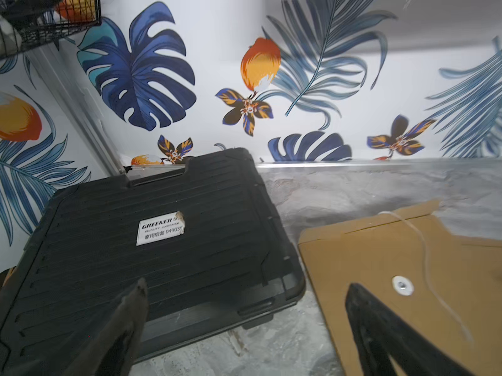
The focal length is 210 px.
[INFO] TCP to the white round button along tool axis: 143 millimetres.
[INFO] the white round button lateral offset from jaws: Right: 224 millimetres.
